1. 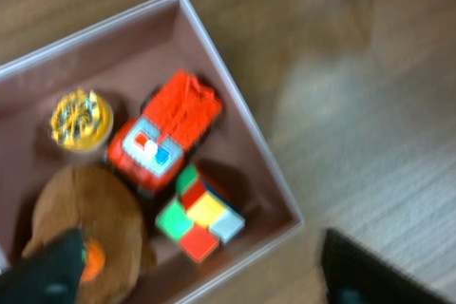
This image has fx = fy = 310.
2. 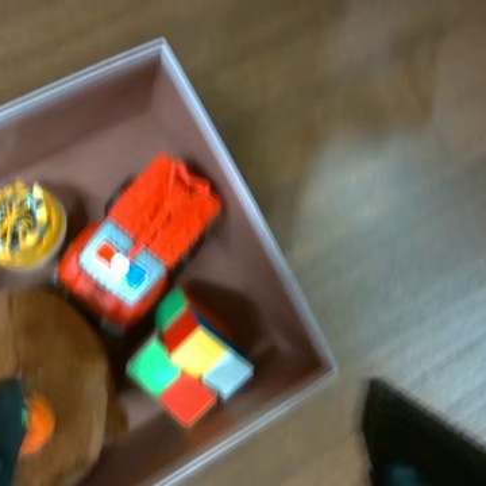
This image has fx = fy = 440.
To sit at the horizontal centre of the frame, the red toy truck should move right.
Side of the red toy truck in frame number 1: left.
